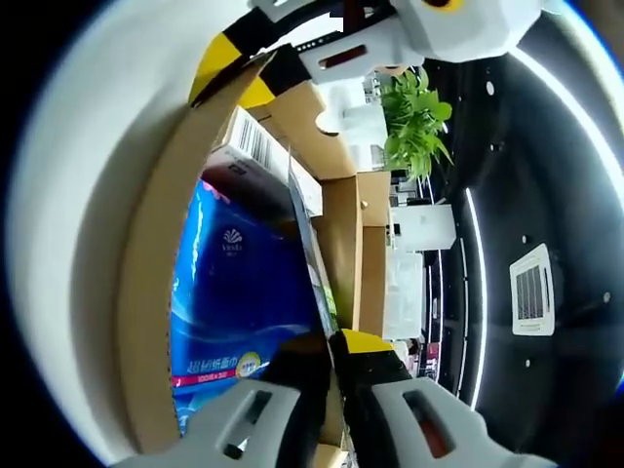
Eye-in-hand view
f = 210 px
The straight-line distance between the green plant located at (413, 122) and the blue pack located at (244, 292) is 621 mm.
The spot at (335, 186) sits 216 mm from the camera.
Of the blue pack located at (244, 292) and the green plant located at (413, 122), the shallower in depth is the blue pack.
